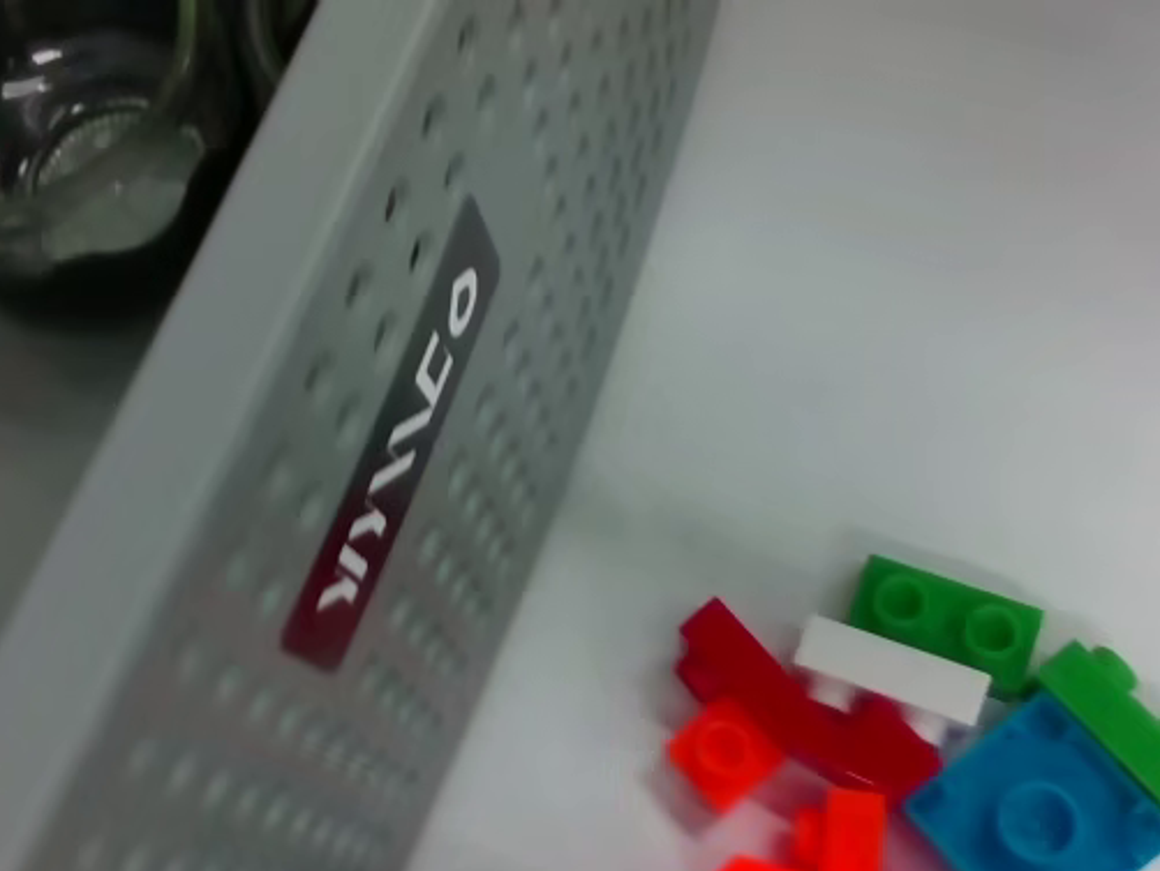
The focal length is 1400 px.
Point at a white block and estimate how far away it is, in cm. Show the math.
Pixel: (941, 694)
Opposite edges: (798, 651), (977, 713)
Span in pixels = sqrt((977 - 798)**2 + (713 - 651)**2) = 189 px
Actual span ~ 3.1 cm
Depth = focal length * actual span / span in pixels = 1400 * 3.1 / 189 = 23.0 cm
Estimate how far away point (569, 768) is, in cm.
26.1
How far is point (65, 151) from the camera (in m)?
0.300
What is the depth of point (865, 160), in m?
0.286
